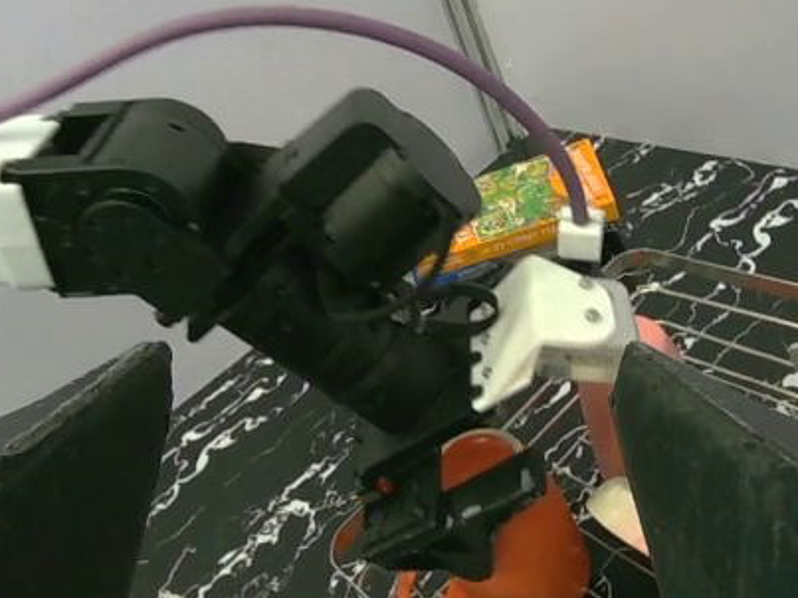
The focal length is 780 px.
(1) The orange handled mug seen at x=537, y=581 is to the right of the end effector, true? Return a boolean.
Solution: true
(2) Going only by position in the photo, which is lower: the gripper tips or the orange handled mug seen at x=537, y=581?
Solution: the orange handled mug seen at x=537, y=581
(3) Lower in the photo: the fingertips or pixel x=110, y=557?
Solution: pixel x=110, y=557
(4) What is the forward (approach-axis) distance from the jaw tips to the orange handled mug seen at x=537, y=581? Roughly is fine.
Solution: around 6 centimeters
